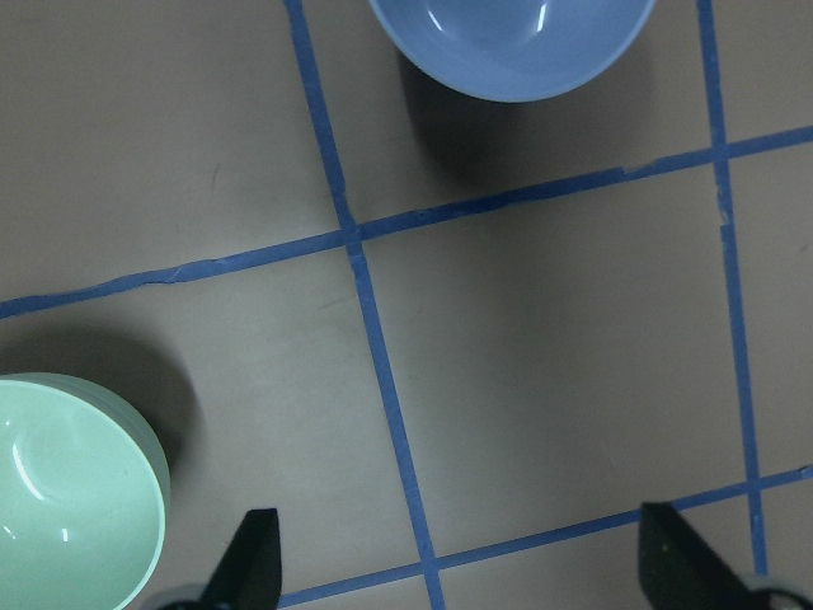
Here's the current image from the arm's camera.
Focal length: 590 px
Where is the green bowl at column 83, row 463 left-right relative to the gripper fingers, and how far? Measure in mm.
=> 217 mm to the left, approximately.
What's the range from the camera to the green bowl? Measure in mm.
=> Close to 365 mm.
